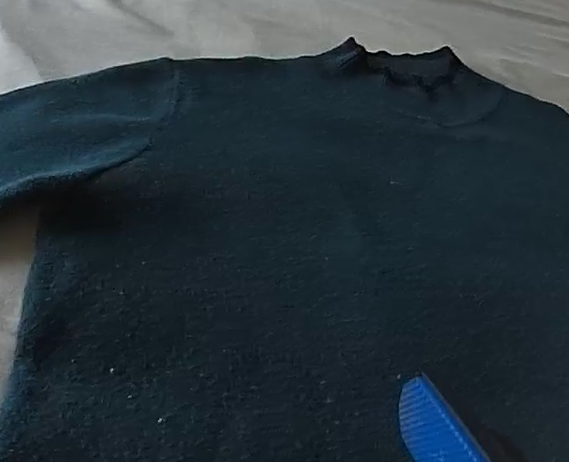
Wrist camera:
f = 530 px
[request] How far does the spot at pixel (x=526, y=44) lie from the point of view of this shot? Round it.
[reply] 22 in.
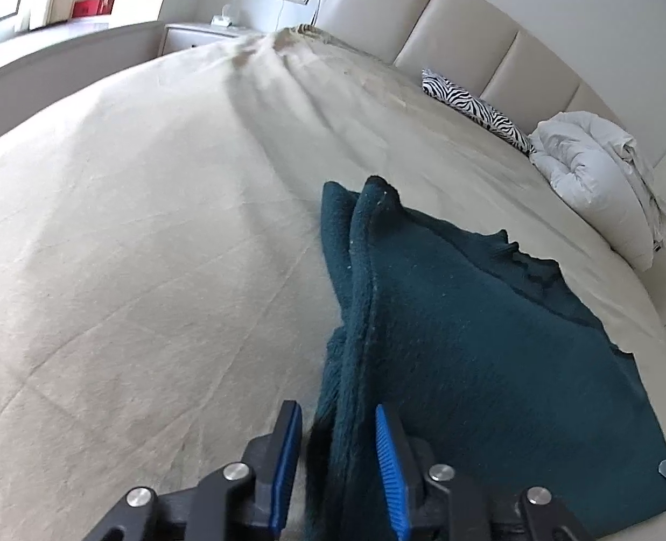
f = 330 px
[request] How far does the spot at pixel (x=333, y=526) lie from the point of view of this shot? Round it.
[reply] 3 in.
